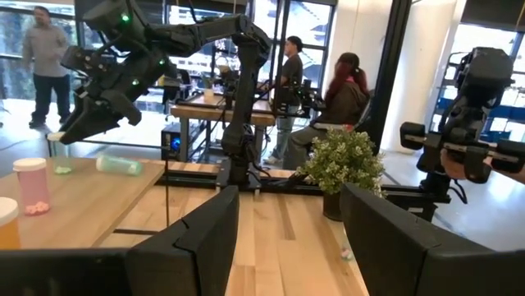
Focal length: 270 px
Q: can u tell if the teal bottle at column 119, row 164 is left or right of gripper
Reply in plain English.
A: To line up with the teal bottle at column 119, row 164, the gripper must shift left.
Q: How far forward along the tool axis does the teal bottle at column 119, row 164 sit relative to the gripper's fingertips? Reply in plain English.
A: The forward offset of the teal bottle at column 119, row 164 from the gripper's fingertips along the gripper's pointing direction is 0.305 metres.
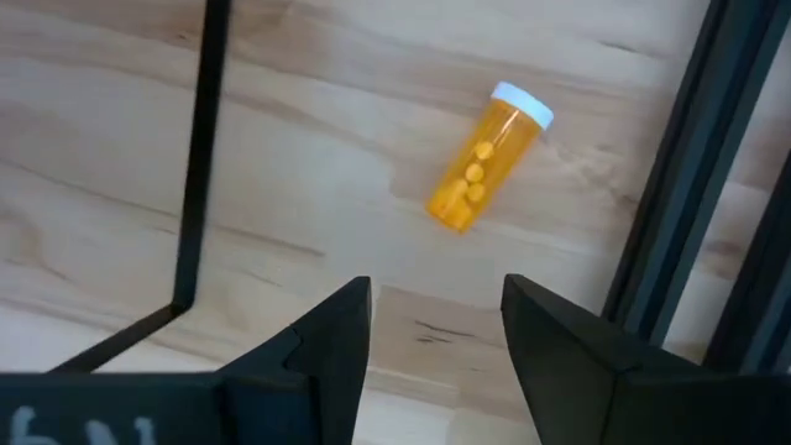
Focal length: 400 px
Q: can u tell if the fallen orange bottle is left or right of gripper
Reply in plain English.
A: To line up with the fallen orange bottle, the gripper must shift right.
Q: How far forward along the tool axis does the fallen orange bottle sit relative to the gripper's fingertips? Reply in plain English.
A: The forward offset of the fallen orange bottle from the gripper's fingertips along the gripper's pointing direction is 0.071 metres.
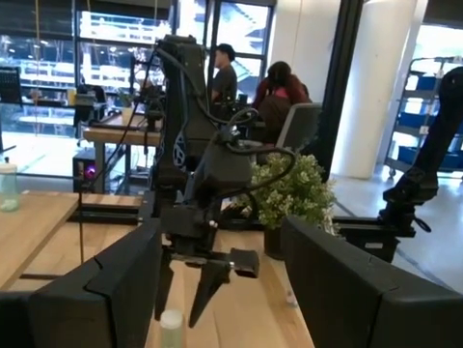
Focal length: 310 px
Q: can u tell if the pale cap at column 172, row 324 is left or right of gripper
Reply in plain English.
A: To line up with the pale cap at column 172, row 324, the gripper must shift left.
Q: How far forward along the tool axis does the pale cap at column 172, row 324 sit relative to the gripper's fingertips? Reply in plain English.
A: The forward offset of the pale cap at column 172, row 324 from the gripper's fingertips along the gripper's pointing direction is 0.192 metres.
